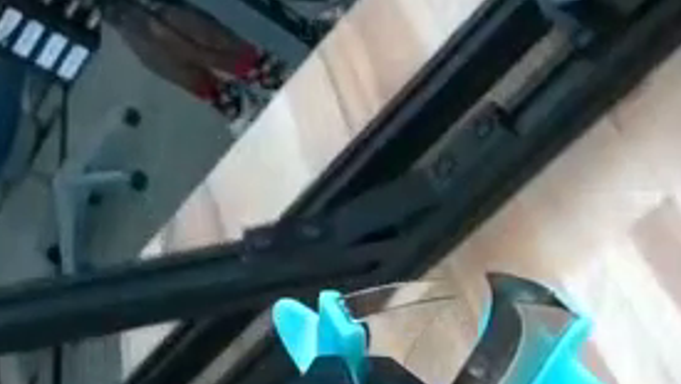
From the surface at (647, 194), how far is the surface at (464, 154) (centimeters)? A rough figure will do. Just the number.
7
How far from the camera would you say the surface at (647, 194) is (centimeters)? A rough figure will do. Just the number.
27
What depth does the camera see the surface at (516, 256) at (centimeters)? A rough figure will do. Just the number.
29
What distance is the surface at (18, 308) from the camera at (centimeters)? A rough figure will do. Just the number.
30
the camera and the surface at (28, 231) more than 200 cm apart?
Yes
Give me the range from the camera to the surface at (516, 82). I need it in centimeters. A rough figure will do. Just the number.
31
